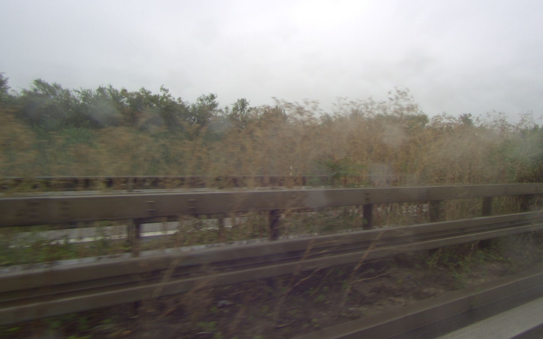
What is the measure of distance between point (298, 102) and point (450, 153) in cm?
245

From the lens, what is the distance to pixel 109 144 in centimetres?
288

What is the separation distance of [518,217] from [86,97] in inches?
1082

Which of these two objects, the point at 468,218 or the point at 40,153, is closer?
the point at 40,153

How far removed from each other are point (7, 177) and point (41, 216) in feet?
1.99

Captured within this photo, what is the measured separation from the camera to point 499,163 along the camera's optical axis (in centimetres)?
621

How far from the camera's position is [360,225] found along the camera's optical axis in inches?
176

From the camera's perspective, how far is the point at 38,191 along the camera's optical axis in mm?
2942

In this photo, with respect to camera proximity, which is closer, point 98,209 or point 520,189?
point 98,209

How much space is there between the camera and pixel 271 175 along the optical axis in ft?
12.7

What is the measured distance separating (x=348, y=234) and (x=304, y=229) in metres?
0.74

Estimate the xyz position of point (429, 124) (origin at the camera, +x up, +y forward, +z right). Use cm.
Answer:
(67, 526, 243)

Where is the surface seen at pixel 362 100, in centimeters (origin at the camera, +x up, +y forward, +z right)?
(88, 450, 120)

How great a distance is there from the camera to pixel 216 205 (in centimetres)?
297

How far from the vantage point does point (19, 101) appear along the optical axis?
910 inches

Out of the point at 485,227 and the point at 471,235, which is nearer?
the point at 471,235

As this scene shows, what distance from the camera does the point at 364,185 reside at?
4176mm

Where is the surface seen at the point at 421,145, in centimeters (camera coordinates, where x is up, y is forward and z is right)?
(35, 523, 230)

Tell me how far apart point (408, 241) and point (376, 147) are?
118 cm

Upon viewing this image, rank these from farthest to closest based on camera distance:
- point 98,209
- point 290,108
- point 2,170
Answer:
1. point 290,108
2. point 2,170
3. point 98,209

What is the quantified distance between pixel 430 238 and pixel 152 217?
3339mm

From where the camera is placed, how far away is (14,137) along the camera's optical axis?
2526 mm

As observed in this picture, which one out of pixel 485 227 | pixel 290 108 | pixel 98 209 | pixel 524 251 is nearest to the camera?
pixel 98 209
